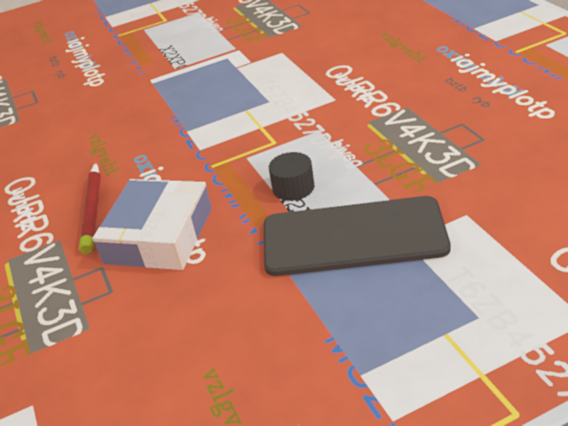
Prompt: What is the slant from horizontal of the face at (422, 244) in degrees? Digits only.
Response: 0

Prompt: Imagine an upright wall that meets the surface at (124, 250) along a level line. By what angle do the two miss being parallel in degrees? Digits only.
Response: 0

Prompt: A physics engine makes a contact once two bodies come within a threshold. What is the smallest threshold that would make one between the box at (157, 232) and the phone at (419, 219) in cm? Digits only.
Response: 5.5

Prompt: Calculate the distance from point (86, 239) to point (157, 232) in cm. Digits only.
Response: 7.7

